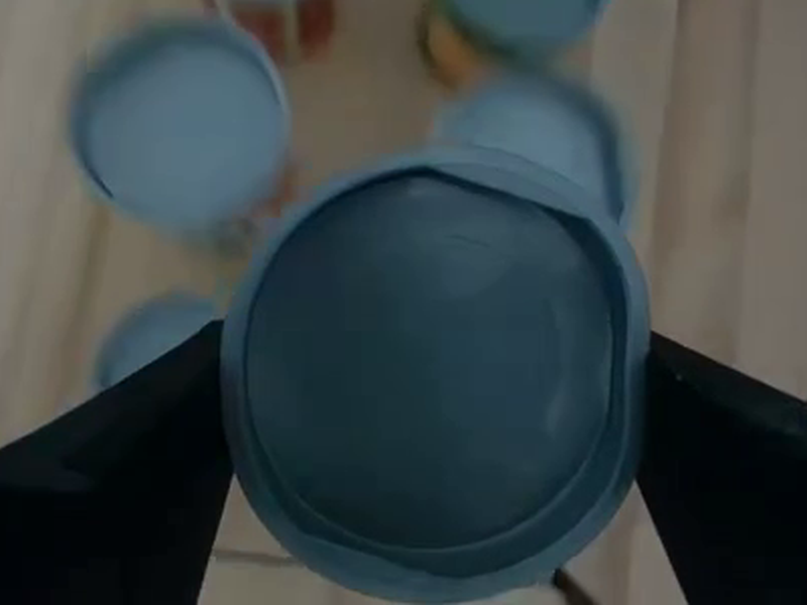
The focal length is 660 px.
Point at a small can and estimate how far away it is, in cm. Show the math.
Pixel: (182, 130)
Edge pixels: (145, 222), (241, 31)
Size in the image = √((241 − 145)² + (222 − 31)²) = 214 px
Real size ≈ 6.2 cm
Distance from the camera = focal length × real size ÷ size in the image = 660 × 6.2 ÷ 214 = 19.1 cm
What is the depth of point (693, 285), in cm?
32.5
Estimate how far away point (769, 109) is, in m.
0.342
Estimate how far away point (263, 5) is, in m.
0.235
